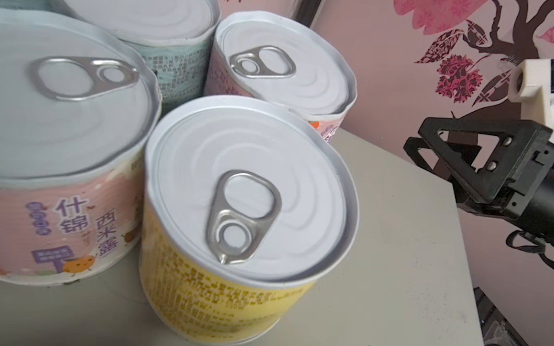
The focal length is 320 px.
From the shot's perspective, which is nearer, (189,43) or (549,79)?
(189,43)

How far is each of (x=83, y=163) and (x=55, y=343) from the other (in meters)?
0.07

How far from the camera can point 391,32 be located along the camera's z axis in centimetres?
72.8

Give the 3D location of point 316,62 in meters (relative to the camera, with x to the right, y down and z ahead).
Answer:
(0.020, -0.053, 0.170)

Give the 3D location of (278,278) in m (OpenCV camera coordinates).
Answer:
(0.000, 0.029, 0.091)

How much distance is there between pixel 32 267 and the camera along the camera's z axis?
0.11 metres

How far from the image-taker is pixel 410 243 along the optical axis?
0.20 metres

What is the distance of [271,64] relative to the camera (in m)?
0.15

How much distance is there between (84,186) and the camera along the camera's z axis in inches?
3.55

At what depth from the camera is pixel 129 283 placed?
0.13 meters

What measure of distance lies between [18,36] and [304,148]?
105mm

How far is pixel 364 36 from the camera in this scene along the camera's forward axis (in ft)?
2.55

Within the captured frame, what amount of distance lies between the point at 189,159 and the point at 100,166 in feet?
0.09

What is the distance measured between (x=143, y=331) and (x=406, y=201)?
0.18m

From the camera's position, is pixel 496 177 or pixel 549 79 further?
pixel 549 79

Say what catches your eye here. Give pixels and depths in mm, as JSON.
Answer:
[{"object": "grey-green metal counter", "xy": [392, 320], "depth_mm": 165}]

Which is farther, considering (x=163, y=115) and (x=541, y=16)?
(x=541, y=16)

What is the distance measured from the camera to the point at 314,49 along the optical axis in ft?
0.58
